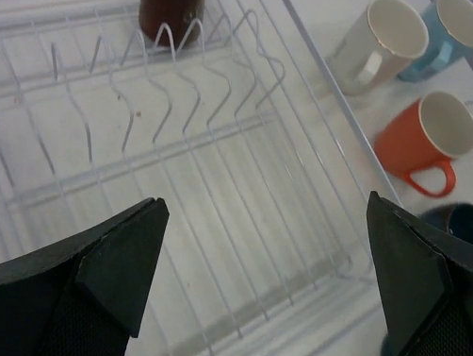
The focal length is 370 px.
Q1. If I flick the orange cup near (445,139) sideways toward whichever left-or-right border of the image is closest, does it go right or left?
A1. right

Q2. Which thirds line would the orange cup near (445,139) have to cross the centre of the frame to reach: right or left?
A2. left

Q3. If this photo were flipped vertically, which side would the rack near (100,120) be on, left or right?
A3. left

